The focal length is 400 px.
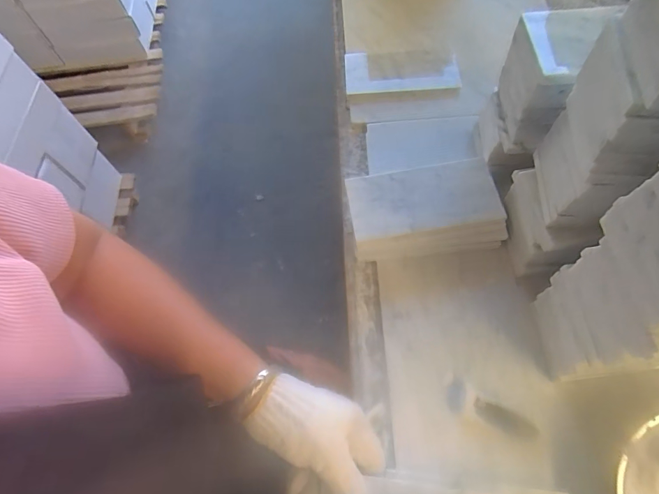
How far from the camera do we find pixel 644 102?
215mm

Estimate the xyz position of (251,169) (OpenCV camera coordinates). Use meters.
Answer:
(-0.293, -0.293, 1.546)

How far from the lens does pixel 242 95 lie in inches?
67.82

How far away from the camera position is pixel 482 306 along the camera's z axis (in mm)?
406

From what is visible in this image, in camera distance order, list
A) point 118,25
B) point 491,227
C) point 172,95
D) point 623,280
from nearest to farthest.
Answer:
point 623,280, point 491,227, point 118,25, point 172,95

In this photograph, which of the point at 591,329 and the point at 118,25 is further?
the point at 118,25

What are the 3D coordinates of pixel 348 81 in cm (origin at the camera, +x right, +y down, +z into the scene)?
(2.7, -22.5, 54.7)

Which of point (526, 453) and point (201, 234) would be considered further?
point (201, 234)

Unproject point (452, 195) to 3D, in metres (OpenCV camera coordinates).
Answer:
(0.127, -0.054, 0.411)

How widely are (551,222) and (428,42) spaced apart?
349 millimetres

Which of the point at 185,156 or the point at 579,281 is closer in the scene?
the point at 579,281

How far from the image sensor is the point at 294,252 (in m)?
1.351

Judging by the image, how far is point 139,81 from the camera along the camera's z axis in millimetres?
1502

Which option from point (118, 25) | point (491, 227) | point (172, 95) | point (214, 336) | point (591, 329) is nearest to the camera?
point (591, 329)

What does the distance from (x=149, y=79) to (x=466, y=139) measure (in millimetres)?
1385

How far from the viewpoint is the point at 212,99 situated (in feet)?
5.530

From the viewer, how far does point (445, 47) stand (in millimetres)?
548

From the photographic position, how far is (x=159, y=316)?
1.116ft

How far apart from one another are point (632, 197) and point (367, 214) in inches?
9.22

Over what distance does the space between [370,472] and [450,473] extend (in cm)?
6.9

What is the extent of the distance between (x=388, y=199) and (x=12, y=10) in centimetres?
162.7

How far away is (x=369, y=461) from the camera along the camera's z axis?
13.43 inches

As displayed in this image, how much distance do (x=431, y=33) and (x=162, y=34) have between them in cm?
149.4
